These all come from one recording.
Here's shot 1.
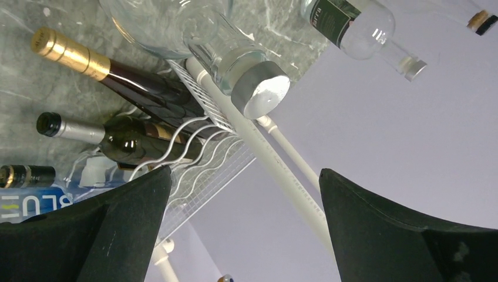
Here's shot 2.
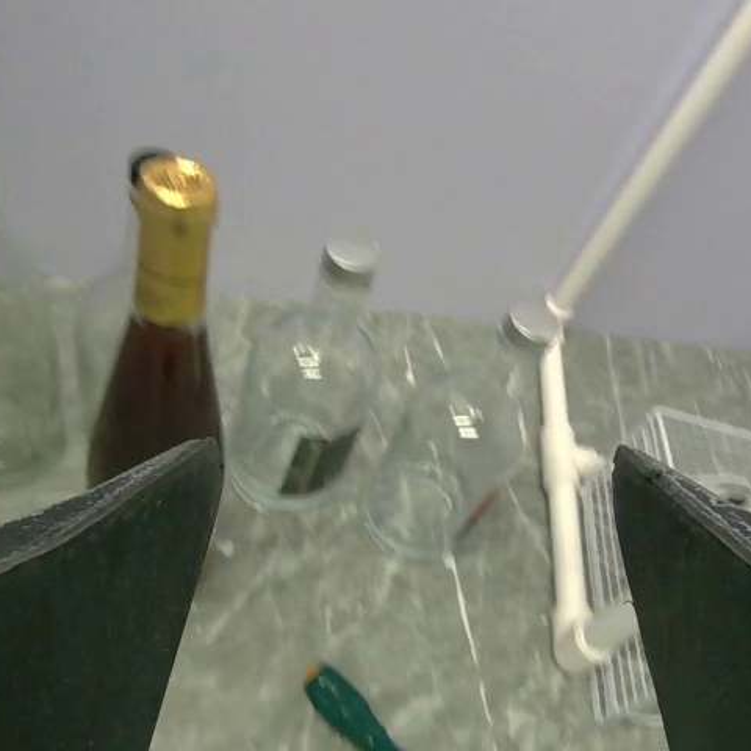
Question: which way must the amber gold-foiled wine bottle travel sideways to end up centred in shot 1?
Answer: right

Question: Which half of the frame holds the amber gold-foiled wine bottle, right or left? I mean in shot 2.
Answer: left

